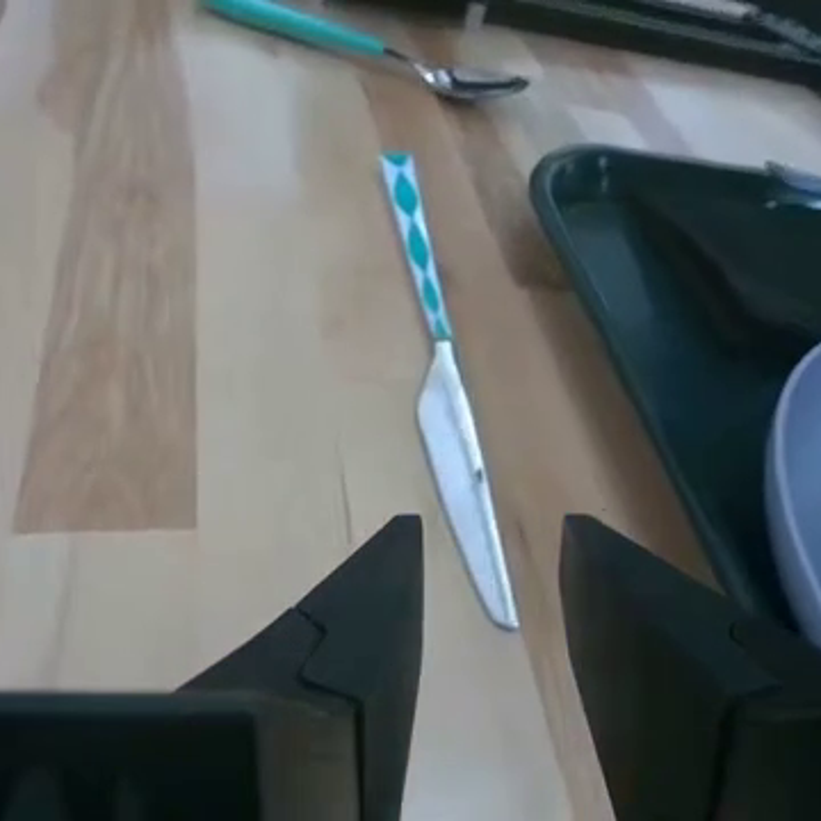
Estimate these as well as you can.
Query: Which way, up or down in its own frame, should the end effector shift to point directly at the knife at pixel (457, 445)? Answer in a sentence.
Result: In the gripper's own frame, the vertical direction toward the knife at pixel (457, 445) is down.
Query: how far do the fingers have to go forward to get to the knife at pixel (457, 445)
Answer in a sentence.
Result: Moving straight along its axis, the tool tip reaches the level of the knife at pixel (457, 445) after 13.0 cm.
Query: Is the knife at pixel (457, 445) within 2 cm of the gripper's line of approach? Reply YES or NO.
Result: NO
